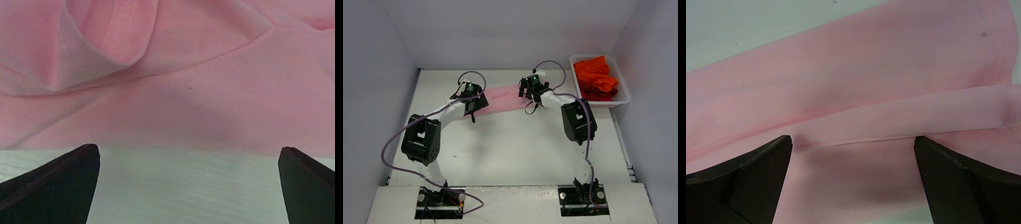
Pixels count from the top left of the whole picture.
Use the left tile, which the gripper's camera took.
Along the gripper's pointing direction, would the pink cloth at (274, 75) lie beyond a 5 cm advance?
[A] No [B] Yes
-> B
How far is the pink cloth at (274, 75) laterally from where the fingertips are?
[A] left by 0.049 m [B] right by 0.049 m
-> B
